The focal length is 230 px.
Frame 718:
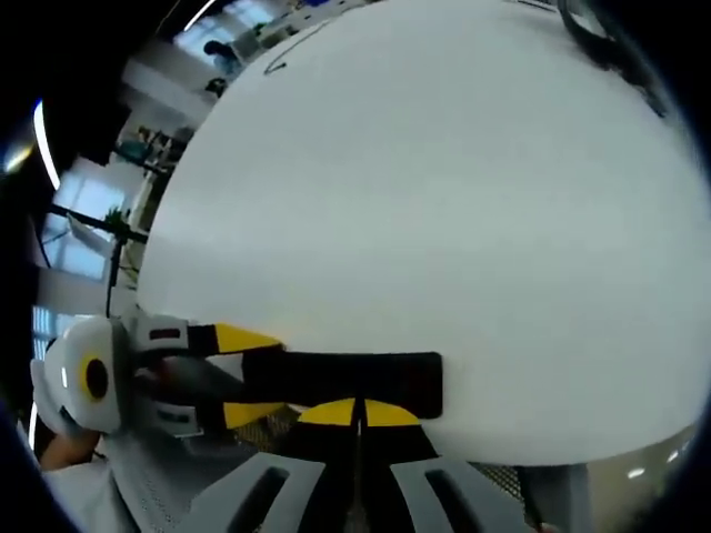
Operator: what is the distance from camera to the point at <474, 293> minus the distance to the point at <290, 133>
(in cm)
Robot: -11.7 cm
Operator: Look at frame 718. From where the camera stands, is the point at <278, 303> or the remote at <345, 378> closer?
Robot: the remote at <345, 378>
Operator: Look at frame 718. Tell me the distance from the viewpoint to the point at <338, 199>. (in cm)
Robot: 18.1 cm
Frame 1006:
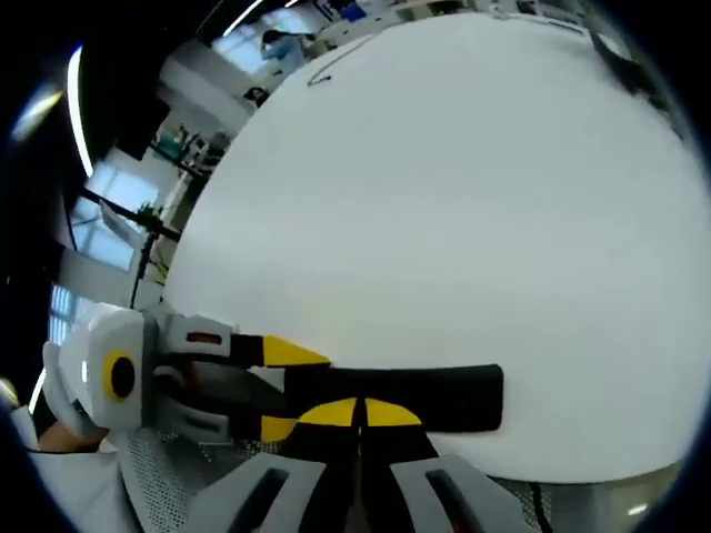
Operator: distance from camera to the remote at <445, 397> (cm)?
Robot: 11.2 cm
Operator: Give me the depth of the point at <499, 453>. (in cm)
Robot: 9.1 cm
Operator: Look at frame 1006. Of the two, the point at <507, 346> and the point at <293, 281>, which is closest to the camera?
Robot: the point at <507, 346>
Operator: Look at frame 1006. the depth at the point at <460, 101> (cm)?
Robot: 18.4 cm
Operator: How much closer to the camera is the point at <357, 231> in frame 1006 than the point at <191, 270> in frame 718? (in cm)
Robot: 8.1 cm
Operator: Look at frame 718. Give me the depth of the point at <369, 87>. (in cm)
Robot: 20.0 cm
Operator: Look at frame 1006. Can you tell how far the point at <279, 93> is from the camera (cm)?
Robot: 64.3 cm
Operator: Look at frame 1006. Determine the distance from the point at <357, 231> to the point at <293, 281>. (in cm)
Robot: 7.9 cm
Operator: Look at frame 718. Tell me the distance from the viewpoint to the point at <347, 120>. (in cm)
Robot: 20.1 cm
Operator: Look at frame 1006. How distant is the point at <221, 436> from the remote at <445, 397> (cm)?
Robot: 13.2 cm
